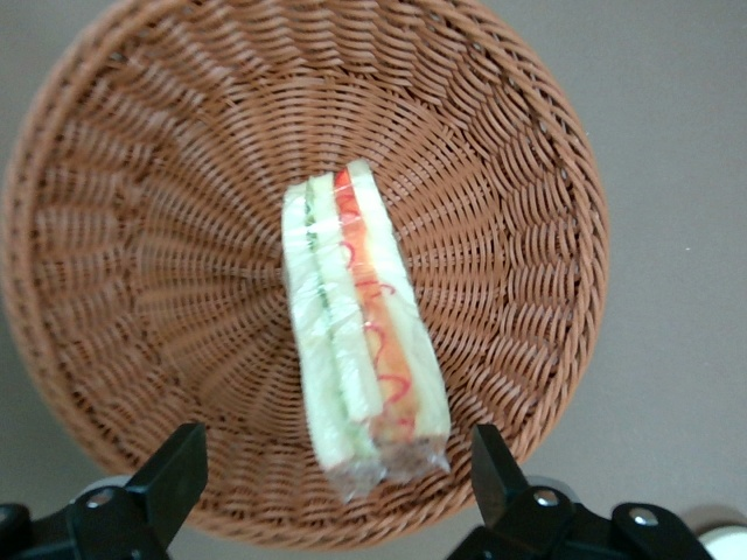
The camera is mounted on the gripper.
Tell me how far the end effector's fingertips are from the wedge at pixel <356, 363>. The gap is 0.026 metres.
